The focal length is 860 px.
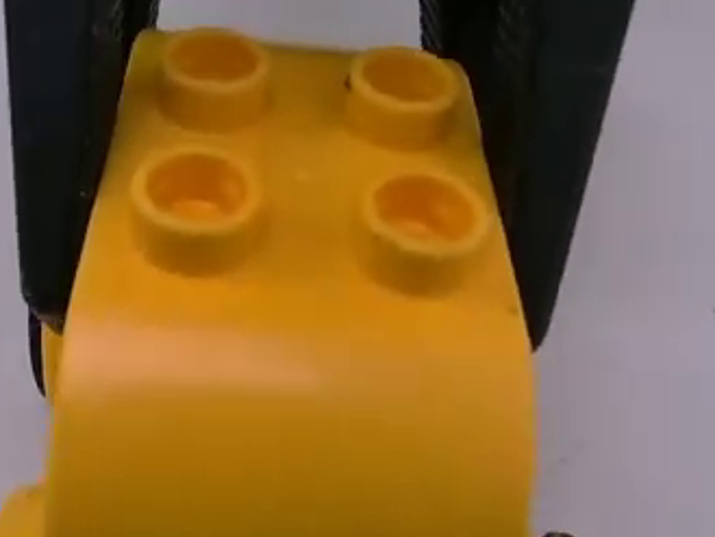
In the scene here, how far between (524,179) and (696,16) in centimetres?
15.0

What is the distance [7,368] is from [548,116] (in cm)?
9.0

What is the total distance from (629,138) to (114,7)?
0.13 m

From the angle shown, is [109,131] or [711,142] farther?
[711,142]

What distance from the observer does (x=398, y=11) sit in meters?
0.20

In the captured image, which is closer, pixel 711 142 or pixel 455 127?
pixel 455 127

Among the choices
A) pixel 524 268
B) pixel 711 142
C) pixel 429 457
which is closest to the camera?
pixel 429 457

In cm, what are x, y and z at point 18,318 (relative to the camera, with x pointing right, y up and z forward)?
(-5.4, -0.8, 13.1)

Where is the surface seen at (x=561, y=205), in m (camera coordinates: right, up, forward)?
(0.017, 0.005, 0.076)

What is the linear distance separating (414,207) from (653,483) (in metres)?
0.07

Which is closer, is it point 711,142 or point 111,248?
point 111,248

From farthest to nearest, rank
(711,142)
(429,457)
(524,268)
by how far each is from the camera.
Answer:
(711,142)
(524,268)
(429,457)

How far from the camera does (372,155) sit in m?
0.07

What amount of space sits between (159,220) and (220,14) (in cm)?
14.1

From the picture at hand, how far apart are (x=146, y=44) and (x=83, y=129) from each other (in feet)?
0.05

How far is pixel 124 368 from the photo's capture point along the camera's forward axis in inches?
2.20

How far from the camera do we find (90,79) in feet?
0.21

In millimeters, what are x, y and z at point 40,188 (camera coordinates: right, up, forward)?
(-25, 6, 66)

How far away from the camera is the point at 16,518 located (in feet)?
0.25

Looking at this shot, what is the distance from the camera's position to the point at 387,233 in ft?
0.21

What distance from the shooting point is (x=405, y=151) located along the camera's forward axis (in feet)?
0.25

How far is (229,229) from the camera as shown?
0.06m

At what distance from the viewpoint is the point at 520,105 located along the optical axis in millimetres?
73
